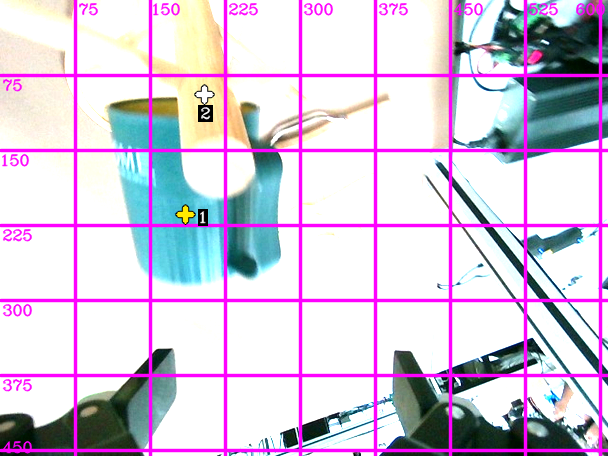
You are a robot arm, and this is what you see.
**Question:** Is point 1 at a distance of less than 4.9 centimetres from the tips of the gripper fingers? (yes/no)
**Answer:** no

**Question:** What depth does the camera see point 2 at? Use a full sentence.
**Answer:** The estimated depth of point 2 from the camera is 13.6 centimetres.

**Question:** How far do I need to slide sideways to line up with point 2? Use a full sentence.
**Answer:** Relative to the jaws, the side-to-side position of point 2 is 2.8 centimetres to the left.

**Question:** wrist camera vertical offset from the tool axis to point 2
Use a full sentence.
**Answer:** In the wrist view, the vertical jog that puts the tool tip in line with point 2 is 11.5 centimetres up.

